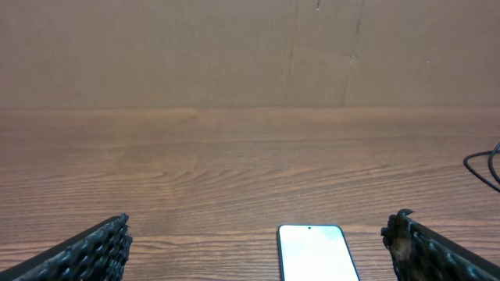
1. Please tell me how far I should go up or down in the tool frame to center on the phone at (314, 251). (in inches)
6.1 down
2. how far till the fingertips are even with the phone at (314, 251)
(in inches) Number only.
4.8
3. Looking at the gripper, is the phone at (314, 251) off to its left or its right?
right
